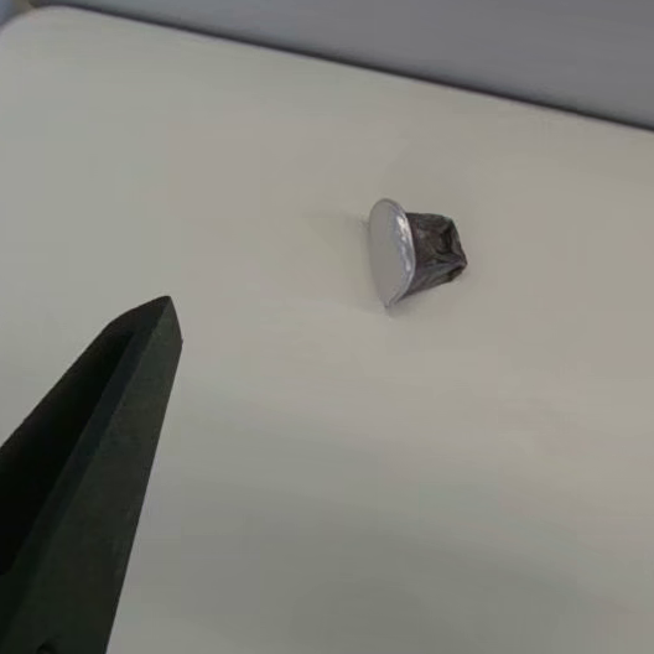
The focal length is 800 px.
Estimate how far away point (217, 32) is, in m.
0.307
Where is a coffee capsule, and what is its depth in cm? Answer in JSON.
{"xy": [414, 249], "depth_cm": 26.0}
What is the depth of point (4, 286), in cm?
29.2
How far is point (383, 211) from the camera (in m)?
0.269
